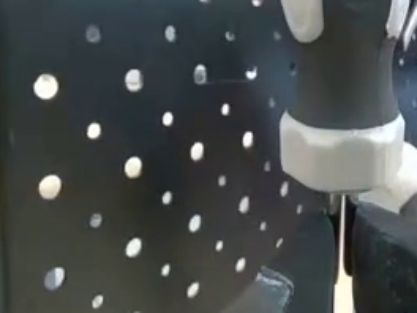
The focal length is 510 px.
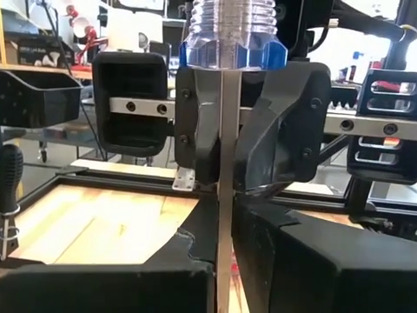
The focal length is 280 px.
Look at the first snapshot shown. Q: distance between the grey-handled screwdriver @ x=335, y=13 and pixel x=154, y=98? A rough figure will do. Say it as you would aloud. seven centimetres
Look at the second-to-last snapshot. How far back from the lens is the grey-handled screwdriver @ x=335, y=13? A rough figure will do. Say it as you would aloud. eight centimetres
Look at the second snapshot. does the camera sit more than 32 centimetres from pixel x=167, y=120 nope
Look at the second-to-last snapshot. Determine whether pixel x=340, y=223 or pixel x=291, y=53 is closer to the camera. pixel x=340, y=223
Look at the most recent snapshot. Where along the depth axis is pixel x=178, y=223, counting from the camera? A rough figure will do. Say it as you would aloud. fifty-eight centimetres
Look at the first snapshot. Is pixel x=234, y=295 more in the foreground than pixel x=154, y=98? nope
